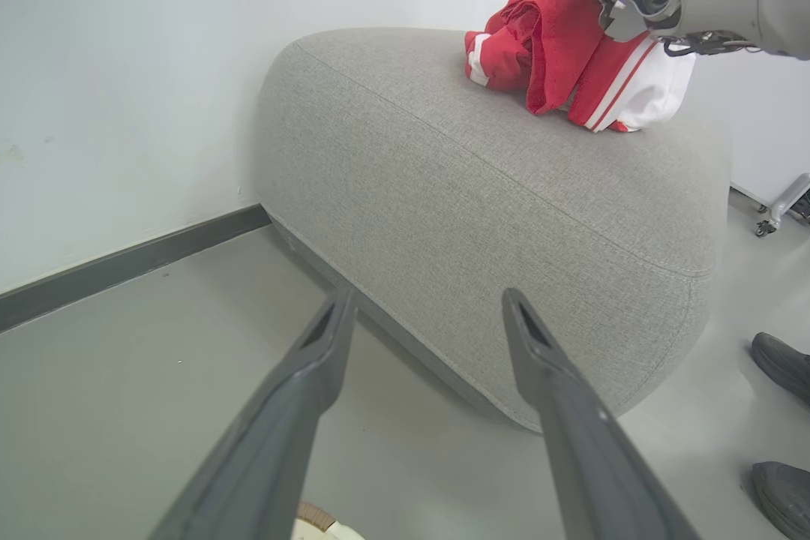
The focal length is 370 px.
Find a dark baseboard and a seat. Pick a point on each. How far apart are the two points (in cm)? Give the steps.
Dark baseboard: pixel (94, 277), depth ~ 47.5 cm
Seat: pixel (469, 196), depth ~ 33.9 cm
Difference in the image plane ~ 49.7 cm
Depth difference = 47.5 - 33.9 = 13.6 cm
Straight-line distance = sqrt(difference in the image plane**2 + depth difference**2) = sqrt(49.7**2 + 13.6**2) = 51.5 cm
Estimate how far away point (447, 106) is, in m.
0.359
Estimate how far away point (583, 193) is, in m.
0.322
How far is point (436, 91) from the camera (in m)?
0.370
